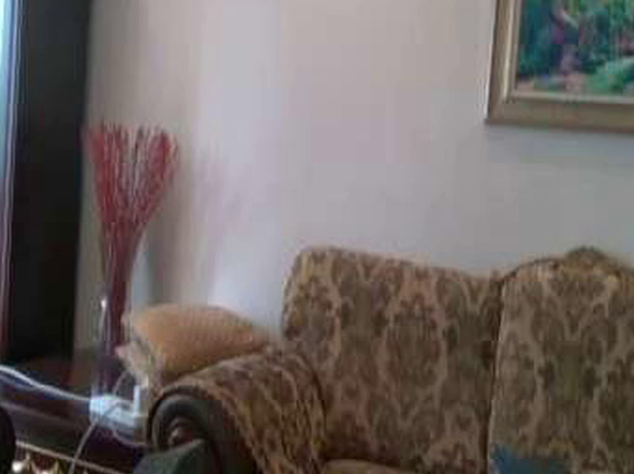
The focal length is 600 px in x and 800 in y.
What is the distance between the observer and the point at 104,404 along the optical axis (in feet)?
6.050

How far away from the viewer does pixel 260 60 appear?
8.292 feet

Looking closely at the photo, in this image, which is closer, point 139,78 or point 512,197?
point 512,197

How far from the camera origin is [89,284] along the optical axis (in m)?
2.783

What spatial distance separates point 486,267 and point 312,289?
0.658 metres

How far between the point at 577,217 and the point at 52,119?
2.149 metres

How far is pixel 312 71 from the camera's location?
245.6 cm

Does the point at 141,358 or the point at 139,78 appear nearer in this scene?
the point at 141,358

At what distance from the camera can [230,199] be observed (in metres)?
2.562

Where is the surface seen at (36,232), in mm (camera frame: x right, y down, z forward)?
(-1193, -15, 2552)

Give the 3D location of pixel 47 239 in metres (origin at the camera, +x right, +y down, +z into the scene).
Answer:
(-1.173, 0.009, 2.612)

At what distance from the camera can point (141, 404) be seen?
5.881 feet

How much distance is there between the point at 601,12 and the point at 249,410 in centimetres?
159.1

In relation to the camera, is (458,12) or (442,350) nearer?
(442,350)

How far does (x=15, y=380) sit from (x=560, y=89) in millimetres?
2052

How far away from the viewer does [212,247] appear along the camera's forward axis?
2.583m

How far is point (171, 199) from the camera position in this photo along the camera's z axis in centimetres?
265.0

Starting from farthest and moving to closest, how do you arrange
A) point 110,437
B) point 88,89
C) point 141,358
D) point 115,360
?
point 88,89
point 115,360
point 141,358
point 110,437

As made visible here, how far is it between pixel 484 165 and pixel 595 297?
0.566 metres

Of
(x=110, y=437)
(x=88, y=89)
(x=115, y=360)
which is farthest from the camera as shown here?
(x=88, y=89)

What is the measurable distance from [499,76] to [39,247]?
195.3cm

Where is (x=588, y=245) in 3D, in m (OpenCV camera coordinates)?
(0.960, 0.022, 2.119)

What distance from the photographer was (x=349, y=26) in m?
2.409
